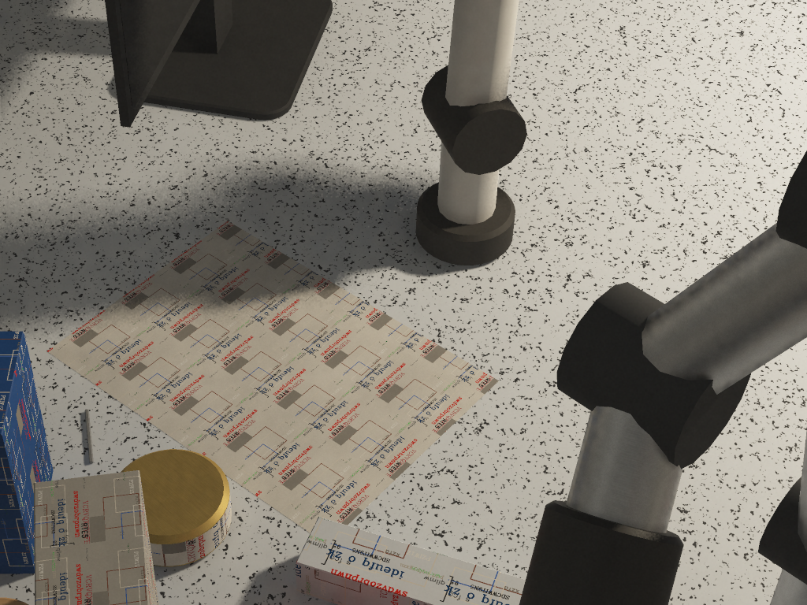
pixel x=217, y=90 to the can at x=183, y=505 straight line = 52.3 cm.
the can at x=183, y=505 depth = 104.5 cm.
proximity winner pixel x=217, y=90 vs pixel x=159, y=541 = Pixel x=159, y=541.
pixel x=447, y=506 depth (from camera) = 109.5 cm.
